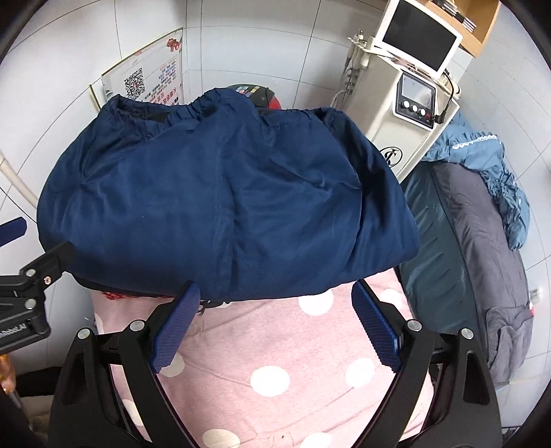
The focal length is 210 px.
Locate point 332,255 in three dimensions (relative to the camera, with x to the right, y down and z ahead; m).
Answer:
(0.071, 0.036, 0.248)

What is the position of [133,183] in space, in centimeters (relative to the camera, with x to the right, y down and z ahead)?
(-14.8, -4.4, 18.7)

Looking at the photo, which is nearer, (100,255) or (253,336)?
(100,255)

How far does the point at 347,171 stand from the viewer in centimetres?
31.5

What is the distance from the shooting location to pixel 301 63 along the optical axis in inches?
38.81

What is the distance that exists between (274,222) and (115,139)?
0.271 meters

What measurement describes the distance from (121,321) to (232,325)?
0.242 meters

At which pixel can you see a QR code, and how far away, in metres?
(135,84), 0.598 metres

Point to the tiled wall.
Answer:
[240,41]

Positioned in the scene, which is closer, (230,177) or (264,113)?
(230,177)

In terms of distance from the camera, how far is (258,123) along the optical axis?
0.787 feet

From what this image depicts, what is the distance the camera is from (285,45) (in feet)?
2.924

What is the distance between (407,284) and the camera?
109.7cm

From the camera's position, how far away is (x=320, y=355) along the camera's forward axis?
0.371 m

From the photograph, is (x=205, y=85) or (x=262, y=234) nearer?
(x=262, y=234)

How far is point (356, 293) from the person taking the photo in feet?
0.351

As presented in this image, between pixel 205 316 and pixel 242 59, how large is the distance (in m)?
1.342

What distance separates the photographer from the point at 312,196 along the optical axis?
0.863 ft

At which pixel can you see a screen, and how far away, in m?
(418, 91), 0.565 m

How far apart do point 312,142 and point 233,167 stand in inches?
5.40
